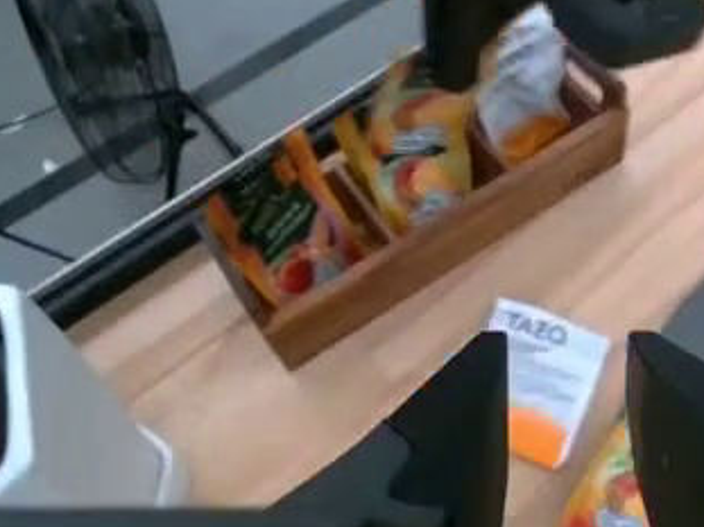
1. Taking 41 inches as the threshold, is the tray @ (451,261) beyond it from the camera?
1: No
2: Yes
1: No
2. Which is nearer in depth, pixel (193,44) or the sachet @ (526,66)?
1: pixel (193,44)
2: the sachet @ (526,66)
2: the sachet @ (526,66)
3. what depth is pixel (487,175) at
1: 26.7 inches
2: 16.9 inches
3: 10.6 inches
2: 16.9 inches
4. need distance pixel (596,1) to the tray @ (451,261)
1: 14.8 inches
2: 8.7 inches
2: 8.7 inches
